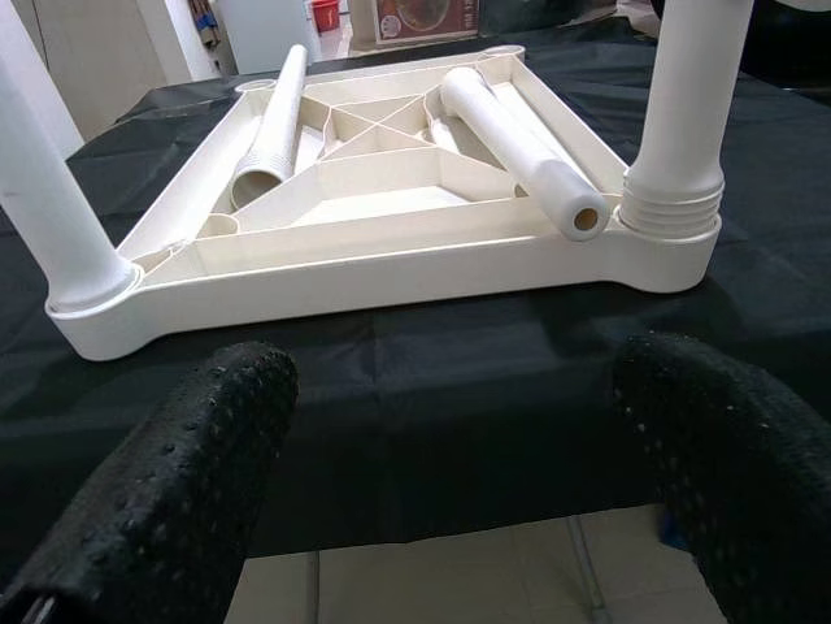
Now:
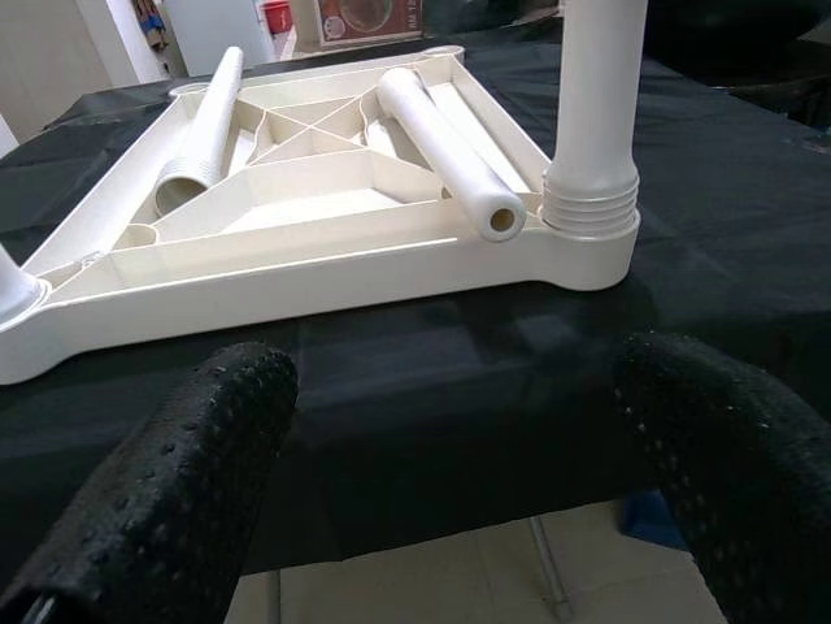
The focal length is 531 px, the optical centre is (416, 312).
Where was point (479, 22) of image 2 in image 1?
[535, 22]
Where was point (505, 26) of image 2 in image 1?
[561, 26]
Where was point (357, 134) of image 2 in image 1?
[420, 132]
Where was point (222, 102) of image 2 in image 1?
[290, 98]
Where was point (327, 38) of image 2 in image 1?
[383, 36]
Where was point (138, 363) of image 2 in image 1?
[221, 346]
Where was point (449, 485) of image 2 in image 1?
[518, 478]
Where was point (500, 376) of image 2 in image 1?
[576, 372]
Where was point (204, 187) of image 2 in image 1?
[279, 181]
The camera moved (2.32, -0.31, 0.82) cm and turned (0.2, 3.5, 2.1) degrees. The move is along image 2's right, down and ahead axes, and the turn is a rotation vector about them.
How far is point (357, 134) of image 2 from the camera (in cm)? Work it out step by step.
Match in image 1: (420, 132)
Lens distortion: small
With the camera's turn undone = (420, 132) rotated by (-0.2, -3.5, -2.1) degrees = (381, 134)
Parallax in x = 381 - 357 = 24 px
Pixels from centre = 381 - 416 = -35 px
Depth = (focal length * move right - pixels from centre * move ahead) / parallax = (531 * 2.32 - (-35) * 0.82) / 24 = (1231.92 - (-28.7)) / 24 = 1260.62 / 24 = 52.5 cm
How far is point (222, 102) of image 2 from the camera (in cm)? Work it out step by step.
Match in image 1: (290, 98)
Lens distortion: small
With the camera's turn undone = (290, 98) rotated by (-0.2, -3.5, -2.1) degrees = (247, 102)
Parallax in x = 247 - 222 = 25 px
Pixels from centre = 247 - 416 = -169 px
Depth = (focal length * move right - pixels from centre * move ahead) / parallax = (531 * 2.32 - (-169) * 0.82) / 25 = (1231.92 - (-138.58)) / 25 = 1370.5 / 25 = 54.8 cm
